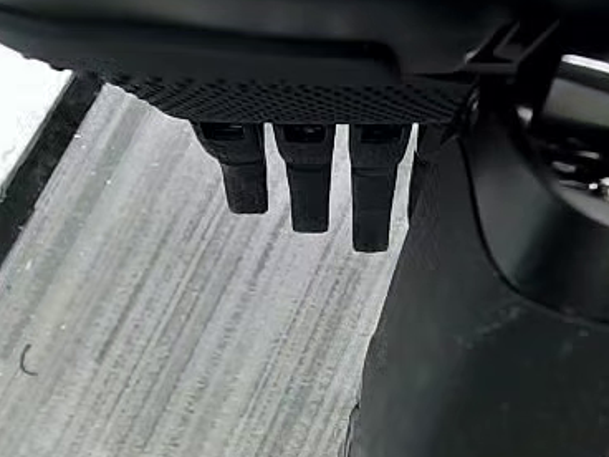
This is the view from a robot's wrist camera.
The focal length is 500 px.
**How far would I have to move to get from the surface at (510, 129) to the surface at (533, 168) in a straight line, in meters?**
0.007 meters.

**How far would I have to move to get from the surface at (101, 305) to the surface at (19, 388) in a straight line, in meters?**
0.126 meters.

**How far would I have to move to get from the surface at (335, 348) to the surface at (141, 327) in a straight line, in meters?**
0.222 meters.

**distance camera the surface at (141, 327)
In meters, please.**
0.589 meters.

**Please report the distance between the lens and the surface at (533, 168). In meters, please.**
0.055 meters.

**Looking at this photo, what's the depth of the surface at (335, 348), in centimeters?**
53.1 centimeters.

